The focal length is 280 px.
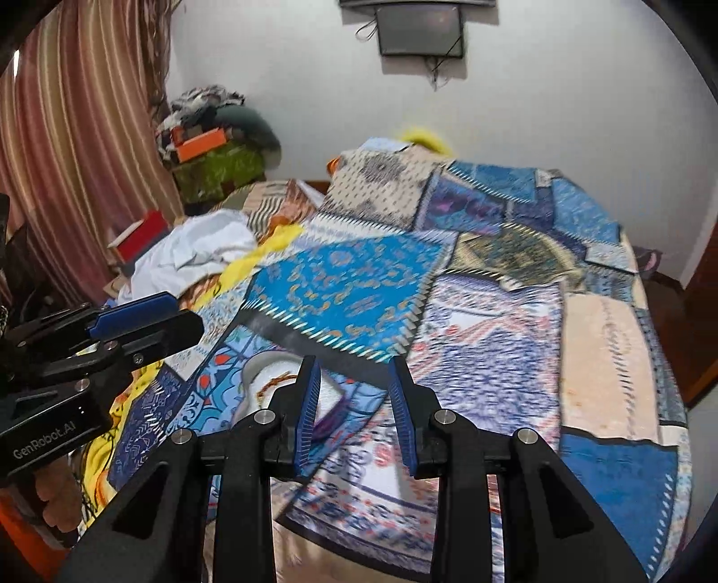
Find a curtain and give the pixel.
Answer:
[76, 157]

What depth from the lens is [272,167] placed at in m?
1.689

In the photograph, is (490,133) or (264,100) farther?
(264,100)

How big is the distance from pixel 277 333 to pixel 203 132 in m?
1.491

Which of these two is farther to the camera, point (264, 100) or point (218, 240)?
point (264, 100)

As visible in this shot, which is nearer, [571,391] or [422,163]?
[571,391]

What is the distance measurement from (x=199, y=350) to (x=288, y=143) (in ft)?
5.169

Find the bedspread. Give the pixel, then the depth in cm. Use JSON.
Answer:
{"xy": [494, 341], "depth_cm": 23.2}

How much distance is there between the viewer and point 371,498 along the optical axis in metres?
0.148

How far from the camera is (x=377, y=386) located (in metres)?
0.254

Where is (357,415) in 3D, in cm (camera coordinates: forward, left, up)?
(23.5, -0.7, -10.7)

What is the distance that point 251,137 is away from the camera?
1.380 m

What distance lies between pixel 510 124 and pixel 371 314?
4.358 feet

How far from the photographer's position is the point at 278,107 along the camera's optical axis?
1.356m

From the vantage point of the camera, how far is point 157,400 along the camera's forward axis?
28.2cm

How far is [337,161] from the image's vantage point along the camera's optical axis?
648 mm

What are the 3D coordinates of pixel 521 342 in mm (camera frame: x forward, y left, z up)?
(214, -156, -41)

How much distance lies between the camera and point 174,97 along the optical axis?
53.54 inches

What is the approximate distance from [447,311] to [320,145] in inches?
59.32

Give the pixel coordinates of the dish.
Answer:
(278, 381)
